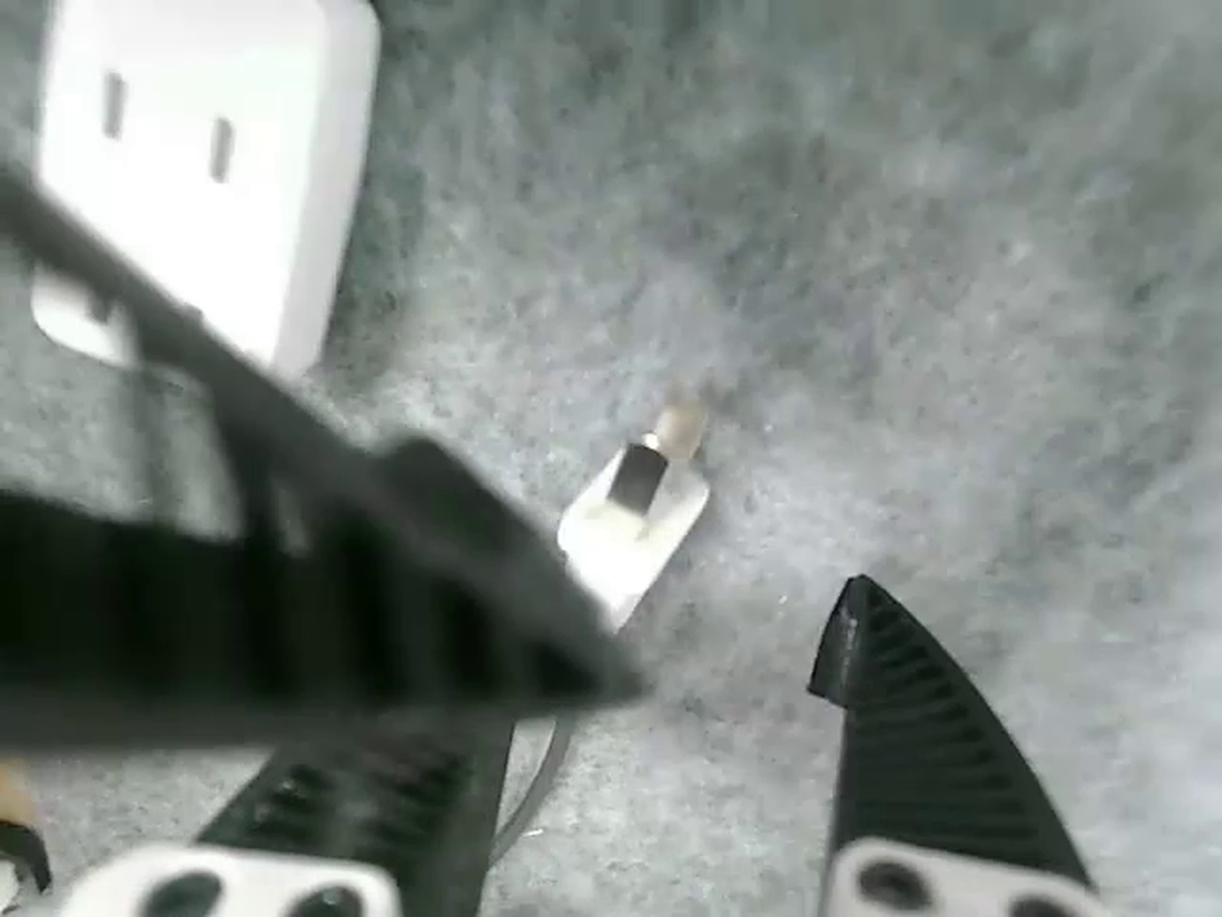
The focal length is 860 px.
Question: If a finger tracing straight across the picture must touch the white two-prong plug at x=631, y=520 before the outlet, does it start from the right or left?
Answer: Right.

Question: Counting objects from the left edge of the photo, would the white two-prong plug be counted before the outlet?
Answer: No.

Question: Starting a slow downward pan at the top of the picture, which would a viewer see before the other: the outlet or the white two-prong plug?
Answer: The outlet.

